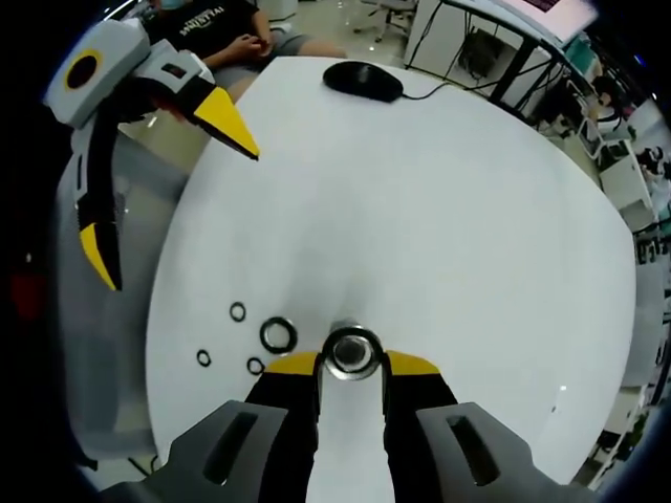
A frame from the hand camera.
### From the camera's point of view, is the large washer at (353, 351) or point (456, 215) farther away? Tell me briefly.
Point (456, 215) is further away.

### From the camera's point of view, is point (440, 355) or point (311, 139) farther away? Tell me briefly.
Point (311, 139) is further away.

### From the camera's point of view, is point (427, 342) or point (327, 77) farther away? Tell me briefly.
Point (327, 77) is further away.

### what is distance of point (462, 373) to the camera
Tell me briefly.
Somewhere near 17.6 centimetres.

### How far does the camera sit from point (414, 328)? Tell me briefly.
Somewhere near 18.5 centimetres.

